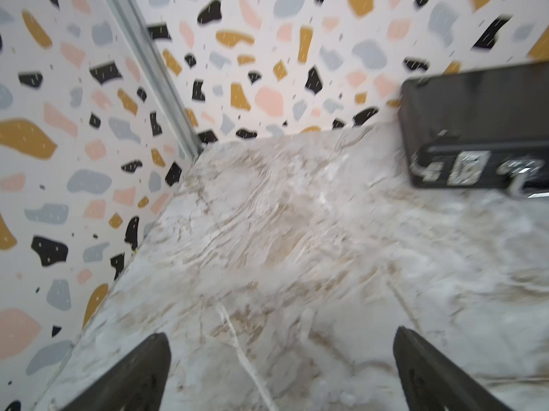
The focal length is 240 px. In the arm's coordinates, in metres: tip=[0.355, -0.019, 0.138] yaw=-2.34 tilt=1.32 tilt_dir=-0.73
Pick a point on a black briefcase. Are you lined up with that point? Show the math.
Black briefcase: pixel (520, 128)
Spot straight below the gripper: (311, 410)
Offset right in the picture ≈ 0.250 m
Offset up in the picture ≈ 0.202 m
Picture right, in the arm's axes = (cos(yaw), sin(yaw)) = (cos(-2.34), sin(-2.34)) = (-0.696, -0.718)
Picture up, in the arm's axes = (-sin(yaw), cos(yaw)) = (0.718, -0.696)
Move = offset right × picture right + offset up × picture up = 0.250 × (-0.696, -0.718) + 0.202 × (0.718, -0.696) = (-0.029, -0.320) m
Goal = tip + move = (0.355, -0.019) + (-0.029, -0.320) = (0.326, -0.339) m
Distance to move = √((-0.029)² + (-0.320)²) = 0.321 m
Lined up (within 0.02 m)? 0.321 ≥ 0.02, so no
